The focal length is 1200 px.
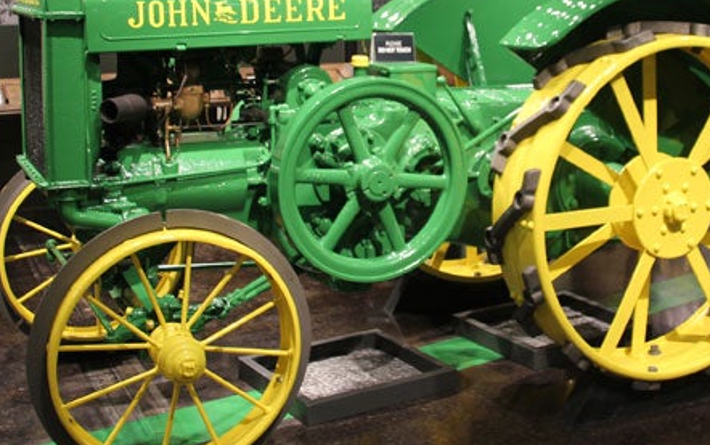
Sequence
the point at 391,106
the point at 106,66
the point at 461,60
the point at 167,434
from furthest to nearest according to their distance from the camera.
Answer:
1. the point at 106,66
2. the point at 461,60
3. the point at 391,106
4. the point at 167,434

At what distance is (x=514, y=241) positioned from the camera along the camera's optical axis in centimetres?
356

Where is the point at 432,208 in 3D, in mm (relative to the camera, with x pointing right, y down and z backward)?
(251, -47, -3869)

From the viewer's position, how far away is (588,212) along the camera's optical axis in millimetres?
3552

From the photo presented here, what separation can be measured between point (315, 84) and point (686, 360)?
57.8 inches

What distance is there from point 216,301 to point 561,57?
1315 mm

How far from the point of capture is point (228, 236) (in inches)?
128

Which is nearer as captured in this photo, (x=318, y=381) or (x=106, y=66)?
(x=318, y=381)

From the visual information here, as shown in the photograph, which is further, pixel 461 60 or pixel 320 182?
pixel 461 60

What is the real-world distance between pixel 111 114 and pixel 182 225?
543 millimetres

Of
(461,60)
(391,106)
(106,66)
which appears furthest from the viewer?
(106,66)

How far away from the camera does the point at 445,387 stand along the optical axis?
3920 mm

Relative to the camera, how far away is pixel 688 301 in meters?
4.89

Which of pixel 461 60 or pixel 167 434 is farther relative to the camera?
pixel 461 60

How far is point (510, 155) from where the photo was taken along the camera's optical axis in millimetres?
3599

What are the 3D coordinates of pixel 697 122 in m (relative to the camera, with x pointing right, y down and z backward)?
(1.18, -0.34, -4.09)

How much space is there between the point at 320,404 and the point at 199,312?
0.58 metres

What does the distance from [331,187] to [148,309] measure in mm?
755

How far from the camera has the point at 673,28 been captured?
3.65m

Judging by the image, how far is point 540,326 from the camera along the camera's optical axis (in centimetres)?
366

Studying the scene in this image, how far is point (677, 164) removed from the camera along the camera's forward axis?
12.1 ft

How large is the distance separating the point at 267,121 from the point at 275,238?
1.24 feet

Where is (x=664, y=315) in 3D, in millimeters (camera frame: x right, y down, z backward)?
(1212, 365, -4700)
